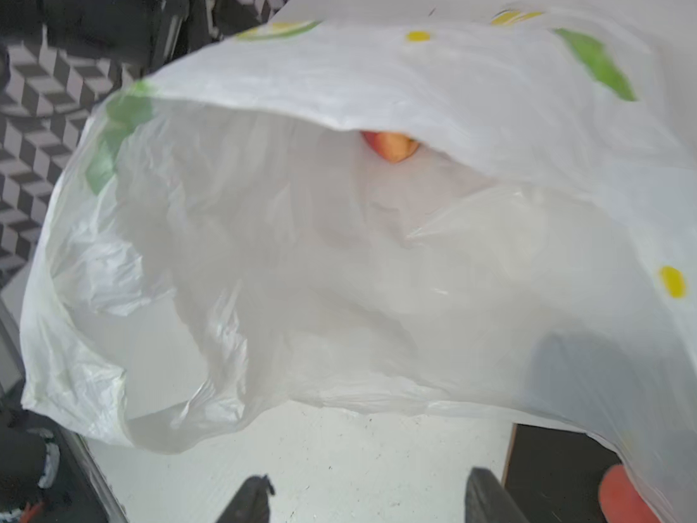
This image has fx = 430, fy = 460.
For the spot at pixel (474, 513) and the spot at pixel (554, 326), which is farther from the camera?
Options: the spot at pixel (474, 513) | the spot at pixel (554, 326)
the spot at pixel (554, 326)
Report the depth value at the spot at pixel (385, 432).
Options: 32.3 cm | 19.1 cm
32.3 cm
How far from the spot at pixel (491, 380) is the spot at pixel (85, 271)?
Options: 13.9 cm | 27.1 cm
27.1 cm
Estimate the camera's range to the spot at pixel (85, 271).
Options: 19.2 cm | 135.5 cm | 70.7 cm | 36.8 cm
19.2 cm
How far does the camera sit from the spot at pixel (491, 380)?
Options: 31.9 cm | 64.7 cm
31.9 cm
From the camera, how far is the spot at pixel (117, 456)?
Options: 20.4 cm | 37.3 cm | 68.1 cm
37.3 cm
From the camera, how far is the spot at pixel (206, 519)?
Options: 67.2 cm | 32.9 cm | 16.1 cm | 137.1 cm
32.9 cm
how far away is the spot at pixel (554, 326) from the spot at pixel (474, 513)
Options: 115.4 cm | 236.9 cm | 27.4 cm | 56.2 cm
27.4 cm
